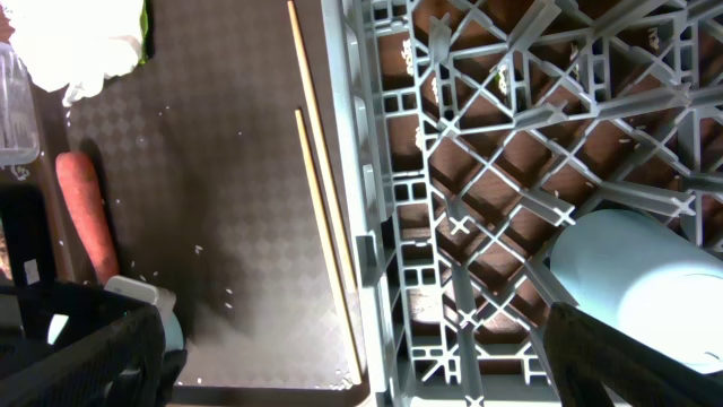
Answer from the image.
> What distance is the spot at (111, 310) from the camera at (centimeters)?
24.6 cm
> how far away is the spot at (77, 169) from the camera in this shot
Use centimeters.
32.8 cm
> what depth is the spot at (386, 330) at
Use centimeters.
23.0 cm
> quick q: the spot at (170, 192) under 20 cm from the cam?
No
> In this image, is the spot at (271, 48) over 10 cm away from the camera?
Yes
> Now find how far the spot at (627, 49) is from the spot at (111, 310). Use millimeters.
382 mm
